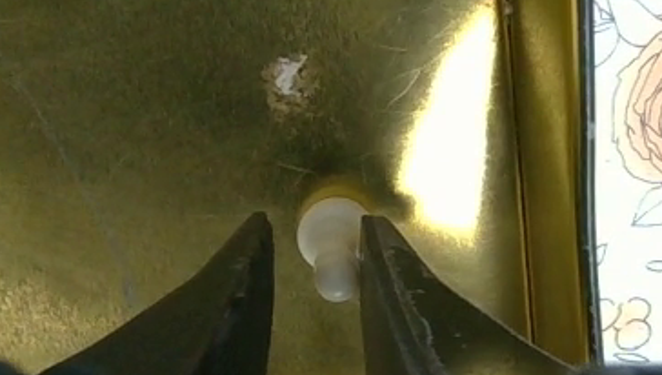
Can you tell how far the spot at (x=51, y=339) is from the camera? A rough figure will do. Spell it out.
seventeen centimetres
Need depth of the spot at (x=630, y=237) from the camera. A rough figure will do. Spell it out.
seventeen centimetres
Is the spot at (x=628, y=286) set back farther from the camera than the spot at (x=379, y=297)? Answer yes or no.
yes
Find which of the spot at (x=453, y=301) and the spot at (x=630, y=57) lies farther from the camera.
the spot at (x=630, y=57)
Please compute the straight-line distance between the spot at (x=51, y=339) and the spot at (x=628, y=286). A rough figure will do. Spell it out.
thirteen centimetres
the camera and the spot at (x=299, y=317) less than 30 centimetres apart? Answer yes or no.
yes
